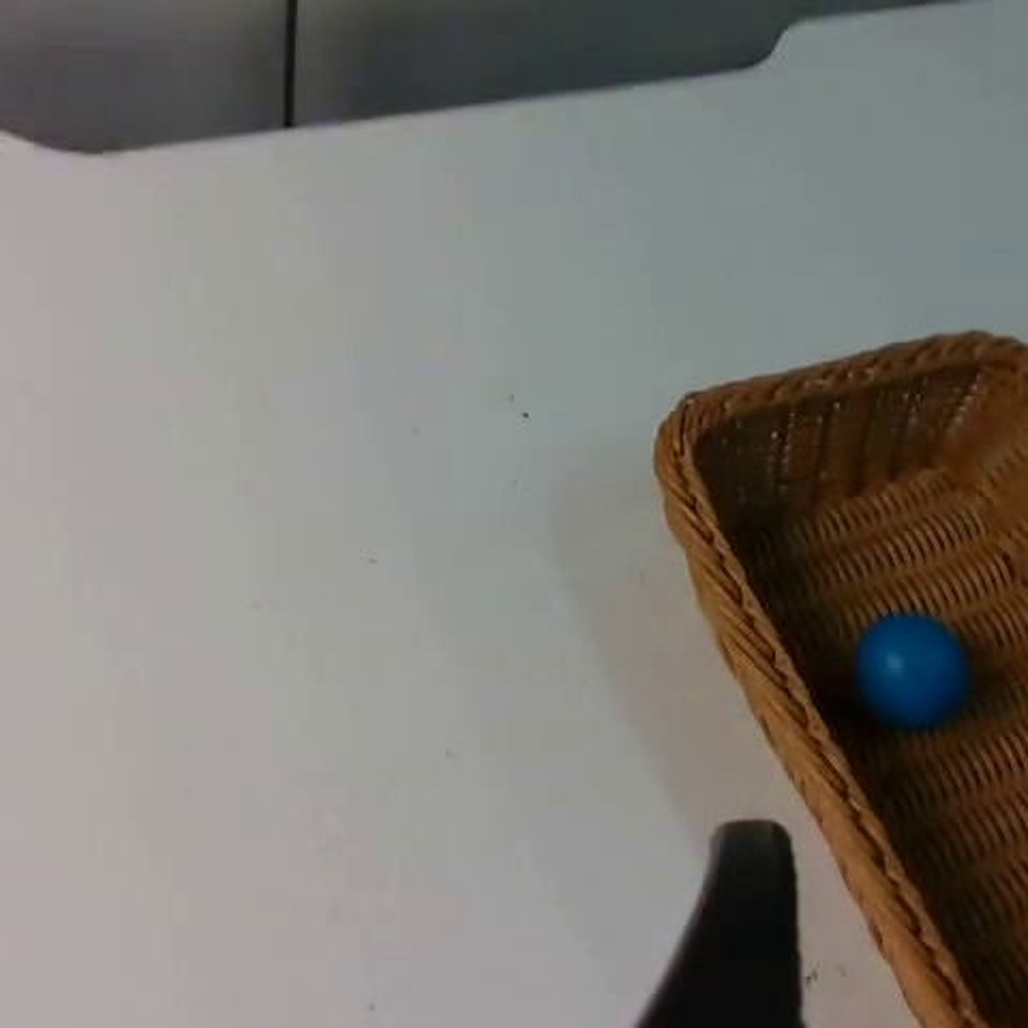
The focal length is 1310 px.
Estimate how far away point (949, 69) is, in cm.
76.8
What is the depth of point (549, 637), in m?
0.501
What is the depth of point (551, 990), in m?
0.435
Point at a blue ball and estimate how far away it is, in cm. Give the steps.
Position in the image: (911, 662)
Edge pixels: (913, 615), (913, 729)
Size in pixels = 729 − 615 = 114 px
True size ≈ 4.2 cm
Distance from the camera = focal length × true size ÷ size in pixels = 1310 × 4.2 ÷ 114 = 48.3 cm
